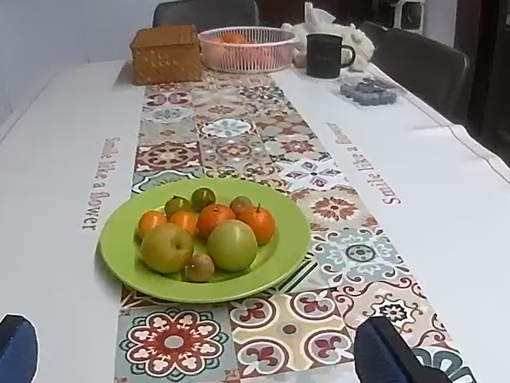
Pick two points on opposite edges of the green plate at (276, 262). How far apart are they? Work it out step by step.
Physical size ≈ 21.8 cm
Opposite edges: (99, 240), (309, 240)
Size in pixels = 309 − 99 = 210 px
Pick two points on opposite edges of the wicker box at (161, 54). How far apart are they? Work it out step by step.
Physical size ≈ 15.1 cm
Opposite edges: (132, 57), (199, 51)
Size in pixels = √((199 − 132)² + (57 − 51)²) = 67 px
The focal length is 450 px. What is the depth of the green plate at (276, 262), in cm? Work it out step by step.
Distance = focal length × physical size ÷ size in pixels = 450 × 21.8 ÷ 210 = 46.7 cm
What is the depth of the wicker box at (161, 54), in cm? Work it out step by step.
Distance = focal length × physical size ÷ size in pixels = 450 × 15.1 ÷ 67 = 101.4 cm
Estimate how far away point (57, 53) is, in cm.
200.6
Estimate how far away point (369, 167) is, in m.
0.62
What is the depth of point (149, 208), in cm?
52.7
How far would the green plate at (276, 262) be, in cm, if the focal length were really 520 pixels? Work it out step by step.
Distance = focal length × physical size ÷ size in pixels = 520 × 21.8 ÷ 210 = 54.0 cm
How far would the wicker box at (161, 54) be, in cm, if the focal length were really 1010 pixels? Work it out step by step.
Distance = focal length × physical size ÷ size in pixels = 1010 × 15.1 ÷ 67 = 227.6 cm
